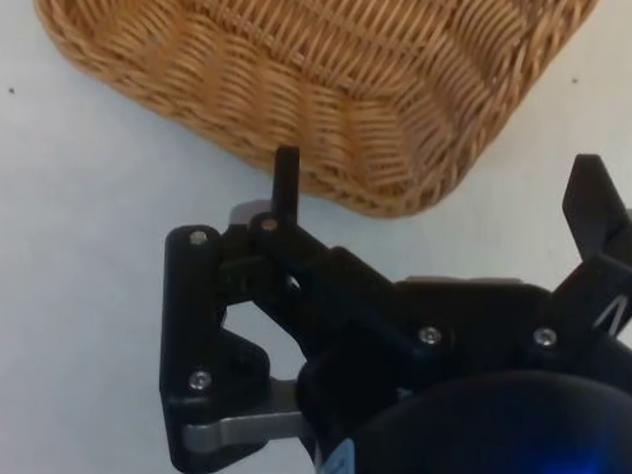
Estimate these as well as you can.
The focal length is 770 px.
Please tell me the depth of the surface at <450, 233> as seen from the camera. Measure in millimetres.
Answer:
Approximately 426 mm.
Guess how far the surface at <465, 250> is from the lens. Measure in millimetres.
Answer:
Estimated at 431 mm.
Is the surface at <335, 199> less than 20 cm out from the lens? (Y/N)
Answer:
N
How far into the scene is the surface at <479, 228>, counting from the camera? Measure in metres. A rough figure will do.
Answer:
Its depth is about 0.42 m.
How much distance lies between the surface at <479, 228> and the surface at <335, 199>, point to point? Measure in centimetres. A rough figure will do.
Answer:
It's about 11 cm.
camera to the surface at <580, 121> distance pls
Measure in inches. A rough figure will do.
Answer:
Roughly 15 in from the viewpoint.
